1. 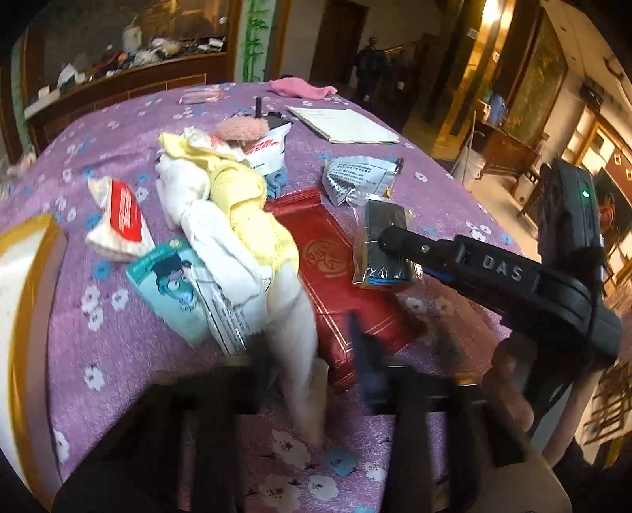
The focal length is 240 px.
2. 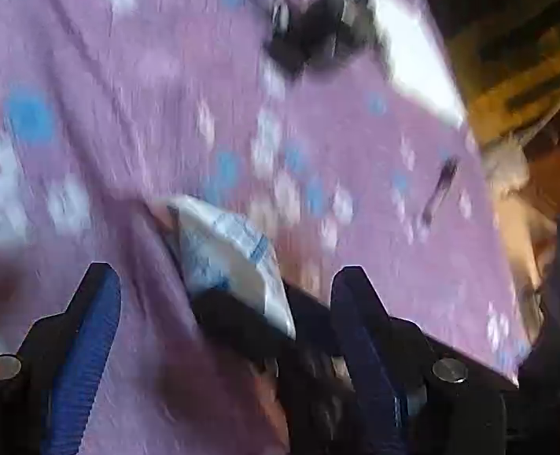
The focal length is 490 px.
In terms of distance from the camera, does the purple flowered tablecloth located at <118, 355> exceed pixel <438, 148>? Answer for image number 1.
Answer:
no
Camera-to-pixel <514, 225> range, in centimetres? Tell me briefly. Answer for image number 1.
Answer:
Along the camera's viewing axis, pixel <514, 225> is 182.7 cm out.
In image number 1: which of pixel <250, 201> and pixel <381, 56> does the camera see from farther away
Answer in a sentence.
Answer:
When pixel <250, 201> and pixel <381, 56> are compared by camera distance, the farther is pixel <381, 56>.
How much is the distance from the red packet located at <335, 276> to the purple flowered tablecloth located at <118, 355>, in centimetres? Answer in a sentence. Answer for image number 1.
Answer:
Taking depth into account, the red packet located at <335, 276> and the purple flowered tablecloth located at <118, 355> are 16.6 cm apart.
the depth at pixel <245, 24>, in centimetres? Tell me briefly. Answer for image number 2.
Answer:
Along the camera's viewing axis, pixel <245, 24> is 31.6 cm out.
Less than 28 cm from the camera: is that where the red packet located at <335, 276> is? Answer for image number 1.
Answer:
yes
